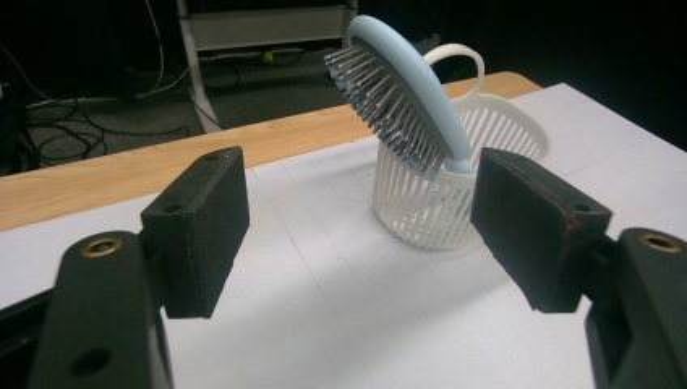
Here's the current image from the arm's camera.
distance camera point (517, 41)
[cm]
Close to 114.4 cm.

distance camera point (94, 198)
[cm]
I'd estimate 32.9 cm.

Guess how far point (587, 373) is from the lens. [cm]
Its depth is about 24.4 cm.

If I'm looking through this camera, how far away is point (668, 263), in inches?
It's 2.5 in away.

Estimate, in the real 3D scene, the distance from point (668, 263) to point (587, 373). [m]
It comes to 0.240 m.

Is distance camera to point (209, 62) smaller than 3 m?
Yes

